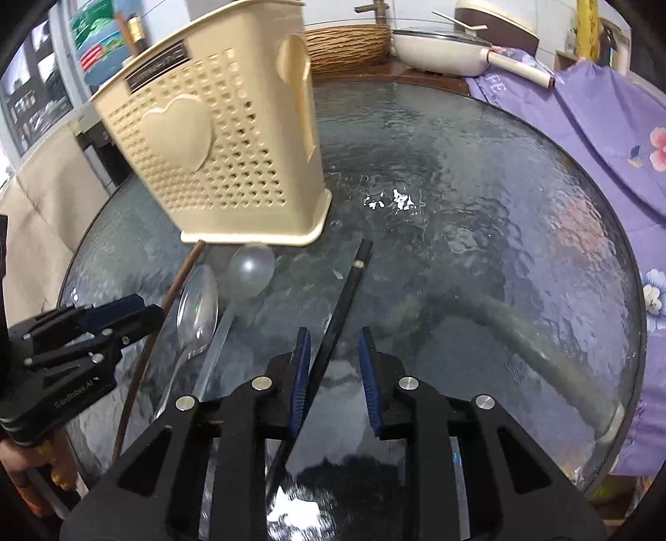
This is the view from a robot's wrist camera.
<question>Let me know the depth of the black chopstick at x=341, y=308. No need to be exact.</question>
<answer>Depth: 15 cm.</answer>
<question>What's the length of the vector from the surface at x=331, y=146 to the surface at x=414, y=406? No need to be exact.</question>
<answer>About 27 cm apart.</answer>
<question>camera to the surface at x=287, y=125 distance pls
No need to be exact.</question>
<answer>Approximately 11 cm.</answer>
